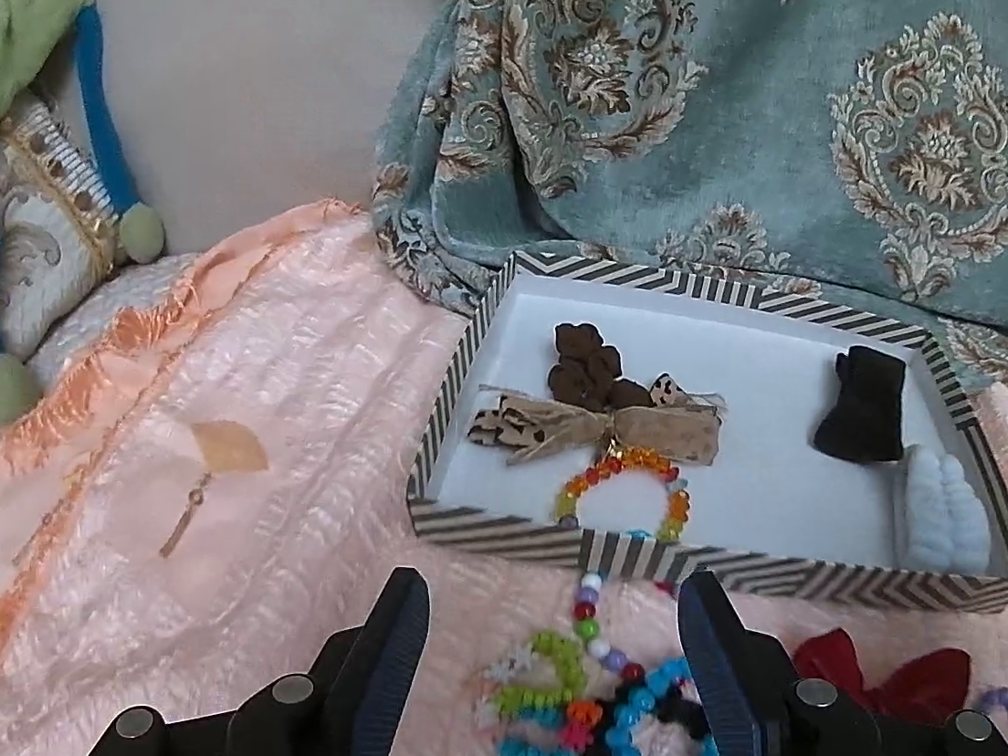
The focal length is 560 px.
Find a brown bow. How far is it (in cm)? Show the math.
Position in the image: (535, 427)
Opposite edges: (471, 426), (718, 436)
Span in pixels = √((718 − 471)² + (436 − 426)²) = 247 px
Actual span ≈ 13.3 cm
Depth = focal length × actual span ÷ span in pixels = 560 × 13.3 ÷ 247 = 30.2 cm
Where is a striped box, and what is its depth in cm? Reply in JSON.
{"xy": [621, 555], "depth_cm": 23.7}
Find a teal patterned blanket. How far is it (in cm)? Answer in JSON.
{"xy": [900, 86], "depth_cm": 32.4}
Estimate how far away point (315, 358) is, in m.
0.364
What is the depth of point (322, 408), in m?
0.337
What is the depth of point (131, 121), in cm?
45.0
